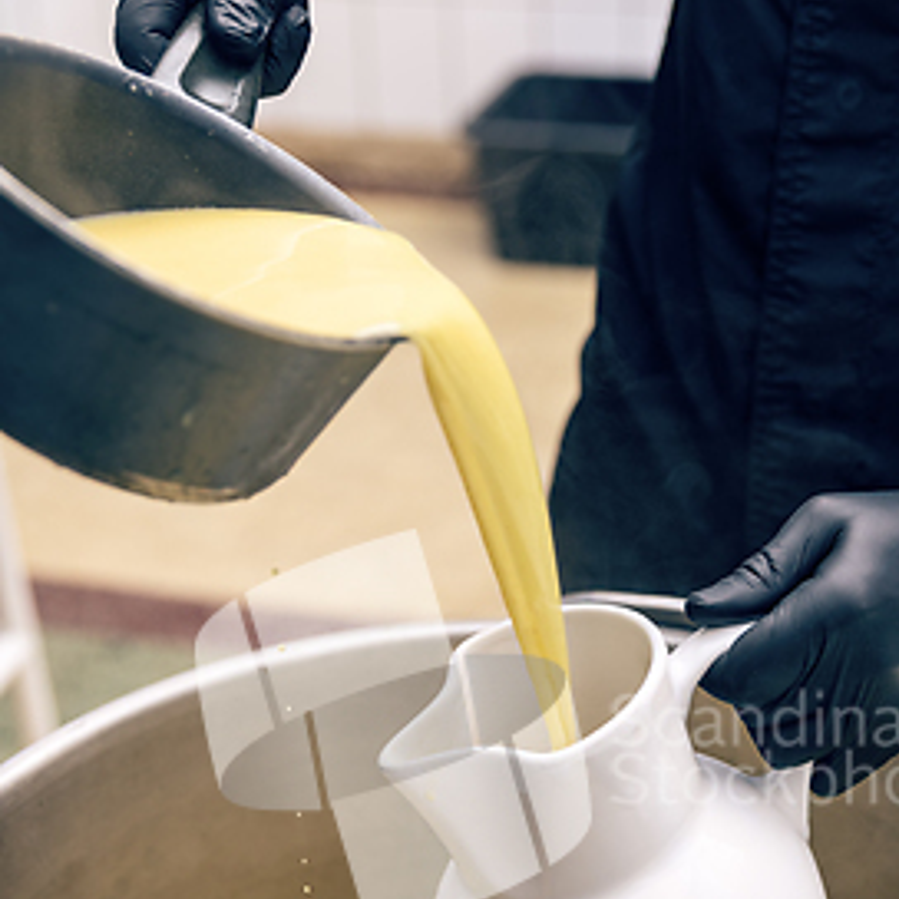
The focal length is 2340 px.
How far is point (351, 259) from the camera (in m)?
0.856
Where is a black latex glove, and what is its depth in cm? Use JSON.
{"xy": [864, 626], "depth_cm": 86.8}
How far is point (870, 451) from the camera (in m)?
1.106
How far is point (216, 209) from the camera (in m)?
0.883
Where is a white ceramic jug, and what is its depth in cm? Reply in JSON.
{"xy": [619, 890], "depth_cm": 85.5}
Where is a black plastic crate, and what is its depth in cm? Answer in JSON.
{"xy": [553, 163], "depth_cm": 305.1}
